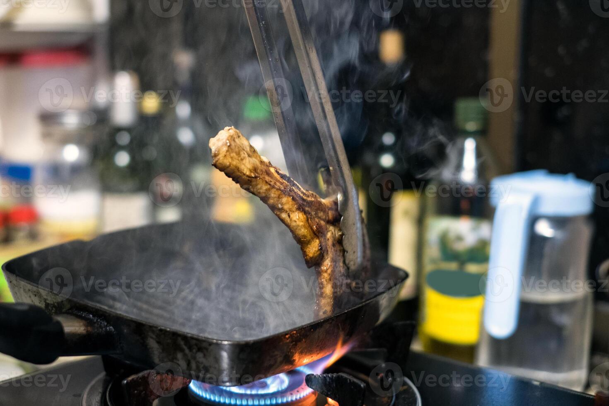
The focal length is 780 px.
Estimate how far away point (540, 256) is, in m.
0.835
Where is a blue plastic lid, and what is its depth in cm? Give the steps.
Position in the image: (545, 192)
Endpoints: (491, 183), (592, 201)
Size in pixels = √((592 - 491)² + (201 - 183)²) = 103 px
Physical size ≈ 10.3 cm
Depth = focal length · physical size / size in pixels = 780 · 10.3 / 103 = 78.0 cm
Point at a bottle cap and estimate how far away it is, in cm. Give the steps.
Position in the image: (124, 100)
Endpoints: (122, 126), (126, 71)
Size in pixels = √((126 - 122)² + (126 - 71)²) = 55 px
Physical size ≈ 7.4 cm
Depth = focal length · physical size / size in pixels = 780 · 7.4 / 55 = 104.9 cm
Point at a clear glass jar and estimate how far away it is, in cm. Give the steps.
Position in the image: (545, 303)
Endpoints: (536, 380), (566, 186)
Size in pixels = √((566 - 536)² + (380 - 186)²) = 196 px
Physical size ≈ 20.8 cm
Depth = focal length · physical size / size in pixels = 780 · 20.8 / 196 = 82.8 cm
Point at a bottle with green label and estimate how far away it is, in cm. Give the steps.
Position in the image: (457, 238)
Endpoints: (446, 355), (472, 98)
Size in pixels = √((472 - 446)² + (355 - 98)²) = 258 px
Physical size ≈ 29.4 cm
Depth = focal length · physical size / size in pixels = 780 · 29.4 / 258 = 88.9 cm
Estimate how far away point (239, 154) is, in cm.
59.0
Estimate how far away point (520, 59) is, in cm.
93.3
